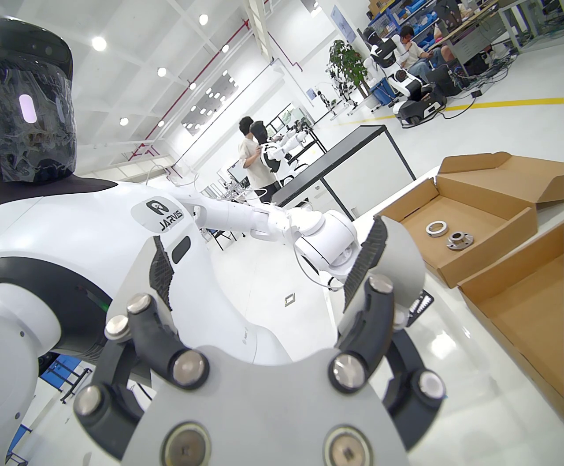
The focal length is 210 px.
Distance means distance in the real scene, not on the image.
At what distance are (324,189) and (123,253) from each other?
3.366ft

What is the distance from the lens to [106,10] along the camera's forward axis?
2.64m

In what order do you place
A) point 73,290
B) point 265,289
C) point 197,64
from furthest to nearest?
point 197,64
point 265,289
point 73,290

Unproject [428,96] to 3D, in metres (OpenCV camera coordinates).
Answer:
(2.343, -1.940, 2.990)

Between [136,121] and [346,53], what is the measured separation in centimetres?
488.4

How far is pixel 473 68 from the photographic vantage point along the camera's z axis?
9.289ft

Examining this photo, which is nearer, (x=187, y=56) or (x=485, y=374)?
(x=485, y=374)

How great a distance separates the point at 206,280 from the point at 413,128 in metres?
4.03

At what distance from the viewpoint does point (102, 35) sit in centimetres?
289.7

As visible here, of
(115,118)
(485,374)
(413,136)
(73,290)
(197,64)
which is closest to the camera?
(73,290)

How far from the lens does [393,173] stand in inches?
41.93

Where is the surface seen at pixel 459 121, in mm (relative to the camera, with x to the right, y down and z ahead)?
(2273, -1281, 2402)

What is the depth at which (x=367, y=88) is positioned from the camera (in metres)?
4.07

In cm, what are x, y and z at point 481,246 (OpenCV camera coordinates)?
(41.0, 4.0, 38.9)

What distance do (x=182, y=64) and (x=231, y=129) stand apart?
5.599ft

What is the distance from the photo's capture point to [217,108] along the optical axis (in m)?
5.70

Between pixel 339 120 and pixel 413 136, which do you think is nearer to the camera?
pixel 413 136

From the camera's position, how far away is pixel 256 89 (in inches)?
212.20

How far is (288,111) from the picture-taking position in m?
5.37

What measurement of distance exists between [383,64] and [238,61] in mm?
3853

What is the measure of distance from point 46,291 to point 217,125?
20.566 ft

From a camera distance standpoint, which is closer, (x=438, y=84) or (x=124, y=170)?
(x=438, y=84)

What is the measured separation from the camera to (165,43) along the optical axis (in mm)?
3862
